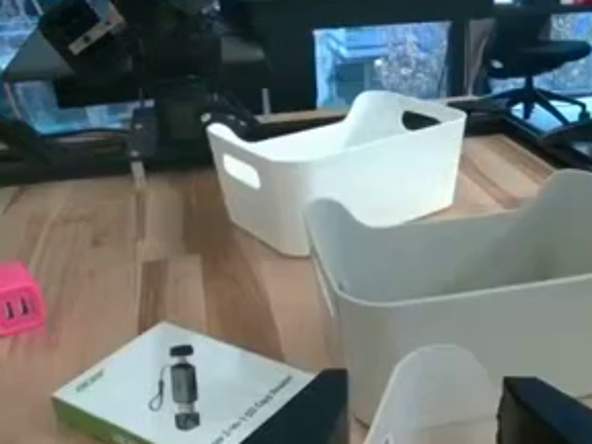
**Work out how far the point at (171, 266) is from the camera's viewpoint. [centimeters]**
about 51.6 centimeters

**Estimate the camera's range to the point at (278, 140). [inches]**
about 24.0 inches

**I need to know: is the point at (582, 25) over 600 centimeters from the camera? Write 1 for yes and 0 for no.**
0

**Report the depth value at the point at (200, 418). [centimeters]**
about 32.6 centimeters

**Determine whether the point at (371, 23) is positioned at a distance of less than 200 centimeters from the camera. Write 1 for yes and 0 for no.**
1

